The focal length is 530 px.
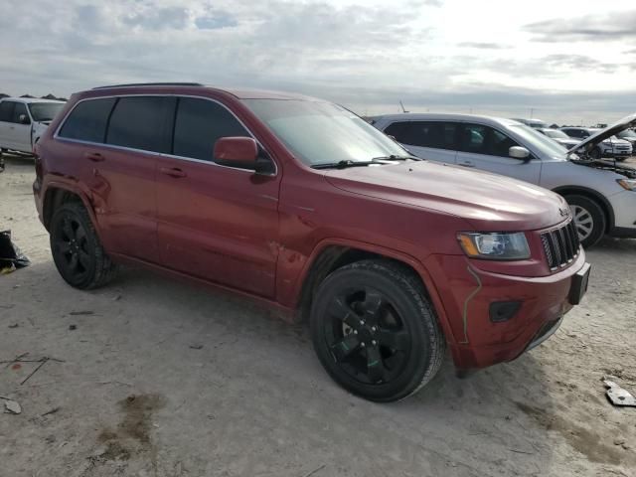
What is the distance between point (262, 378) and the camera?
337 centimetres

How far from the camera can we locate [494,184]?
3473 mm

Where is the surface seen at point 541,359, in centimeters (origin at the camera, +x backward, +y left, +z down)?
(-382, -159, 86)

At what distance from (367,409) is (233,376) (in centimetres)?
89

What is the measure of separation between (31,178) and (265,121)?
10.2 metres

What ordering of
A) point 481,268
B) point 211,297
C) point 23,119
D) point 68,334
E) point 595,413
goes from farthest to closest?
point 23,119 → point 211,297 → point 68,334 → point 595,413 → point 481,268

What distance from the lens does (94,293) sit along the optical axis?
15.5 ft

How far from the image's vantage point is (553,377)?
11.7 feet

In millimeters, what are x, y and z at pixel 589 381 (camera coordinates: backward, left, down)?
(-3541, -1799, 944)

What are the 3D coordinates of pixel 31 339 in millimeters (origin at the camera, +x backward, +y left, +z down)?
(-3807, 2041, 718)

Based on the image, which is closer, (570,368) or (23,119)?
(570,368)

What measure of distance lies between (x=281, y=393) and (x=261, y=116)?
5.88 ft

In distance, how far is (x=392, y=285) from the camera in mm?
2875

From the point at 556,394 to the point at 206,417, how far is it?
7.08ft

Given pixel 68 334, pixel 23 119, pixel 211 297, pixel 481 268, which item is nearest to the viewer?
pixel 481 268

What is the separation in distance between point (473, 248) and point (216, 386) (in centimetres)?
173

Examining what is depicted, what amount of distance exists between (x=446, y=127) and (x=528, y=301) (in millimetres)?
5453

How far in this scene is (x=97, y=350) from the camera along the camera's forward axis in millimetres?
3670

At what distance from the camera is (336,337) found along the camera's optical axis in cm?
320

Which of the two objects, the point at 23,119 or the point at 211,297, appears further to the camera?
the point at 23,119

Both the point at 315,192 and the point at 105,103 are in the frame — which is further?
the point at 105,103

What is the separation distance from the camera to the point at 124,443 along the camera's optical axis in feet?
8.76

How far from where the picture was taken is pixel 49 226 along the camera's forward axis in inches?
195
